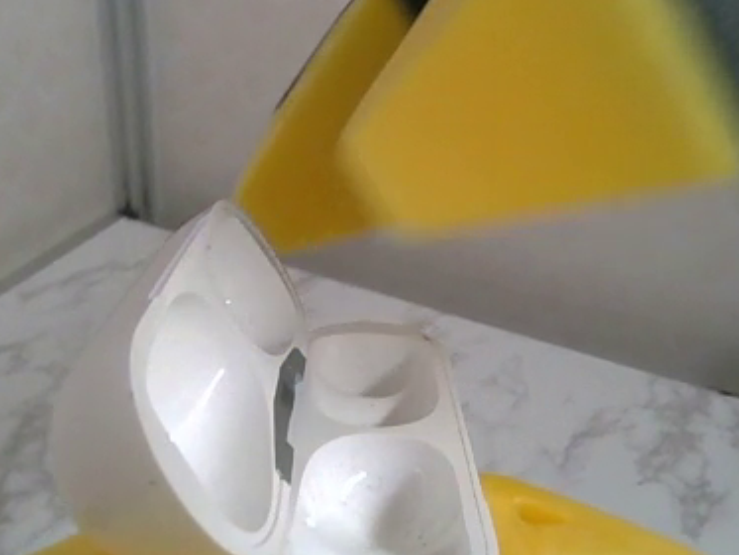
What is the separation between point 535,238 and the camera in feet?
2.465

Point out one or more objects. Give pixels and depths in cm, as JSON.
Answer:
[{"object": "white case", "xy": [331, 480], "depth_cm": 6.8}]

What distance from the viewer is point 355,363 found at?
89mm

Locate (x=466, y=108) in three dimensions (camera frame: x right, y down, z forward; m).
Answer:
(0.010, -0.018, 0.081)

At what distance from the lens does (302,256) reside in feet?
2.850

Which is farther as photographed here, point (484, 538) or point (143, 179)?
point (143, 179)

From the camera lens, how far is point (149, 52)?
817mm

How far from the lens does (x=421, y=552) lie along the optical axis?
2.55 inches

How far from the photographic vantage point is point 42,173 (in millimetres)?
768

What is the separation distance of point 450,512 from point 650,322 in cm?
73.0

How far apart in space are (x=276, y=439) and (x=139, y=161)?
0.850 m

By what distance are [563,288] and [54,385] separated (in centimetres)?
47.2

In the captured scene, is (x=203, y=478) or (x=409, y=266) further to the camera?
(x=409, y=266)

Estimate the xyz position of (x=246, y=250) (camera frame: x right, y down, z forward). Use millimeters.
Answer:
(-15, -3, 97)

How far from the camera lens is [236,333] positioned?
3.24 inches

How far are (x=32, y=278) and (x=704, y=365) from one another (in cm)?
64.7

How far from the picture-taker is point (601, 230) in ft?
2.374

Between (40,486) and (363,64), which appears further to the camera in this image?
(40,486)
